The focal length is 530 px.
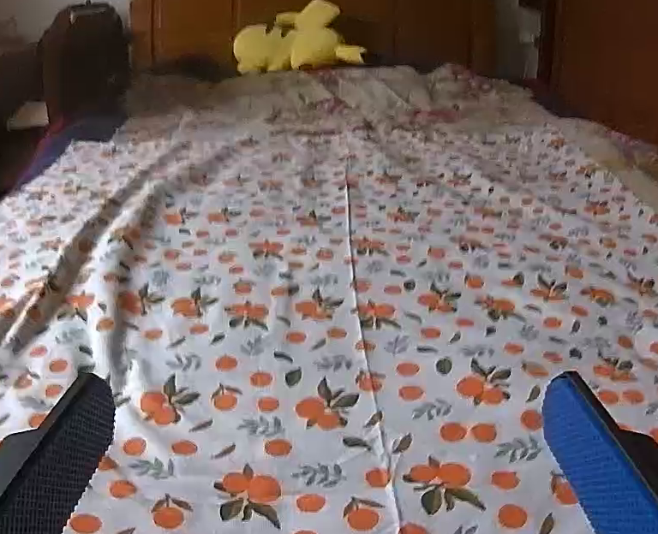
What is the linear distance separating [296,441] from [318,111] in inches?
47.67

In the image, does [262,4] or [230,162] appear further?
[262,4]

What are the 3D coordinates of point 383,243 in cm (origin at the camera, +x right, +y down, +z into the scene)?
(7.5, -3.2, 72.1)

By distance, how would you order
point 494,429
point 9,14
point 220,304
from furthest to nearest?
point 9,14 → point 220,304 → point 494,429

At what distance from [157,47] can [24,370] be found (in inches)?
68.50

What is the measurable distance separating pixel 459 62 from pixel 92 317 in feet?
6.145

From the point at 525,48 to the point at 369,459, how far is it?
2.219m

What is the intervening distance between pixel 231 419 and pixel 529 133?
1051 mm

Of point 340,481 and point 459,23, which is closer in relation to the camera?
point 340,481

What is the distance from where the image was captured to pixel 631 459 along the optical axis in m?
0.077

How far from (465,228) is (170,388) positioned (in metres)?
0.489

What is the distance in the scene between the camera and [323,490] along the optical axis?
1.134 ft

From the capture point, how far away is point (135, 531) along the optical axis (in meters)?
0.298

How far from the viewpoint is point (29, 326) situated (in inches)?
20.00

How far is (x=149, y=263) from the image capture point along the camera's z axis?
655 millimetres

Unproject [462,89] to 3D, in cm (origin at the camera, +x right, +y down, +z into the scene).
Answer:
(45.8, -60.3, 169.2)

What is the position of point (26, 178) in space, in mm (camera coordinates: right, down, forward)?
(-688, -191, 1043)

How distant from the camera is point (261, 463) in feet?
1.214

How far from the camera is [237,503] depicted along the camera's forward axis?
0.332 m

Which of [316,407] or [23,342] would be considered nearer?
[316,407]

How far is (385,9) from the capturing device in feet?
6.216

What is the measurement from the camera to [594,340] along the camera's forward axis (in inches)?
19.88

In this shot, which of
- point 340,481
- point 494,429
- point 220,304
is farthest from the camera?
point 220,304
